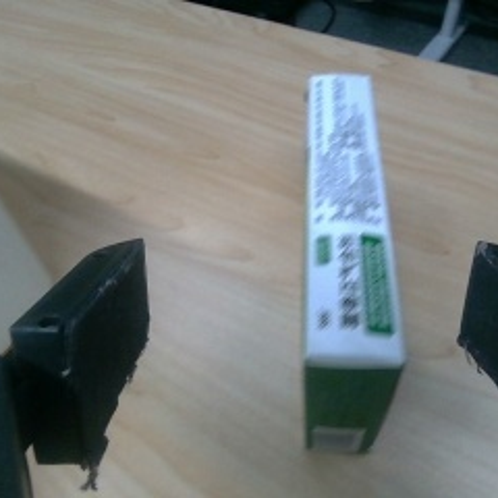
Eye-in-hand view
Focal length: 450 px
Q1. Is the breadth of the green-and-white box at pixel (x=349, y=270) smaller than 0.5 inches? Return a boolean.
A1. false

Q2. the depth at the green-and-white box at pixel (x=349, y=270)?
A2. Somewhere near 5.4 inches.

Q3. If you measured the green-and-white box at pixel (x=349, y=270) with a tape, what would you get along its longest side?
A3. Around 6.3 inches long.

